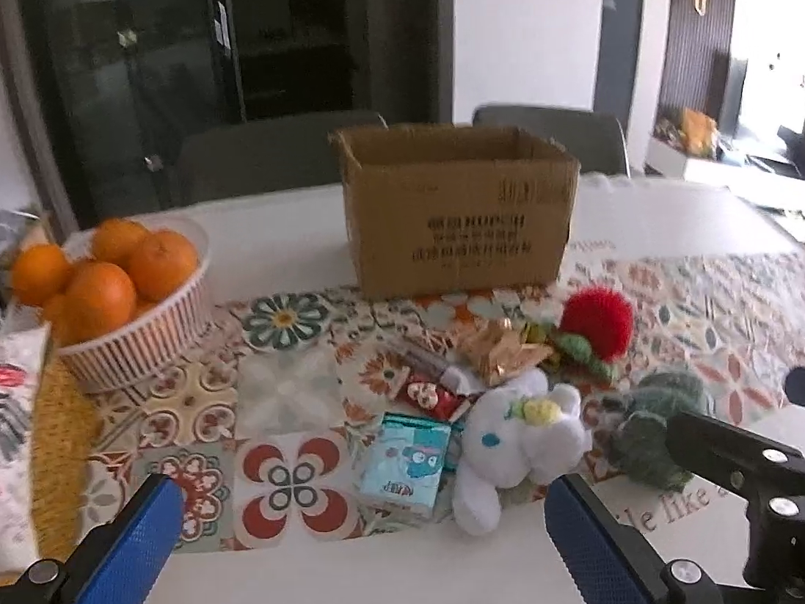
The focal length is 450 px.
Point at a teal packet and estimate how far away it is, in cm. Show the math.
Location: (406, 461)
Edges: (364, 455), (442, 472)
Size in the image = sqrt((442 - 364)^2 + (472 - 455)^2) = 80 px
Actual size: about 5.6 cm
Depth = focal length * actual size / size in the image = 450 * 5.6 / 80 = 31.5 cm
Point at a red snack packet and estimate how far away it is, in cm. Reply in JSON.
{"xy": [428, 398], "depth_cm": 36.2}
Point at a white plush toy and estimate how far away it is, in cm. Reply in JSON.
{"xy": [515, 447], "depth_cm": 28.9}
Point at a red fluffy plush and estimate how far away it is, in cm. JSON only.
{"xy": [596, 321], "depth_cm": 36.3}
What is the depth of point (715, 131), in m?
1.898
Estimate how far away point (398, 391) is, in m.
0.386
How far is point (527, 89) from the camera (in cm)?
137.2
